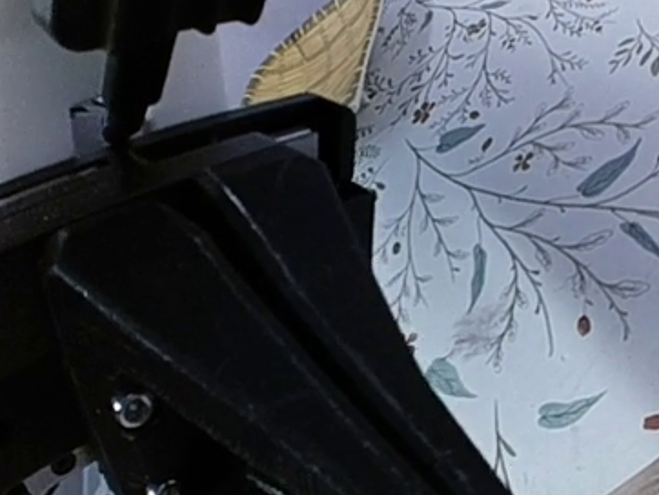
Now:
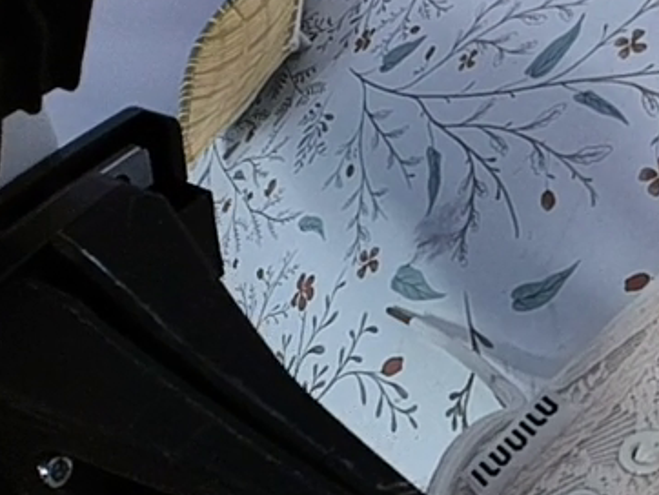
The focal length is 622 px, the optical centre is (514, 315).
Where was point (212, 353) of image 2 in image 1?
moved
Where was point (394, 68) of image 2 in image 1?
[450, 151]
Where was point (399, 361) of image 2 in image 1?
hidden
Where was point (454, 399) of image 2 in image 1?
out of view
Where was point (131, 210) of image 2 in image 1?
moved
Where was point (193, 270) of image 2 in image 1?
moved
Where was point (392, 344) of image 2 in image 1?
hidden
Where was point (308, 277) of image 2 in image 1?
hidden
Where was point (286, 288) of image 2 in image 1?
hidden
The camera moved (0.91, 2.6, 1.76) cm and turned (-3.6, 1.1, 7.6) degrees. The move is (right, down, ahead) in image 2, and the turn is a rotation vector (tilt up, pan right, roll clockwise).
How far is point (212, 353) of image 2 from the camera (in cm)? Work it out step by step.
Same point in image 1: it moved, so can't triangulate
Depth ≈ 8.0 cm
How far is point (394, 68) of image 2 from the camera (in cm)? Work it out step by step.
Same point in image 1: (450, 151)
Lens distortion: too large to triangulate
Depth ≈ 30.5 cm
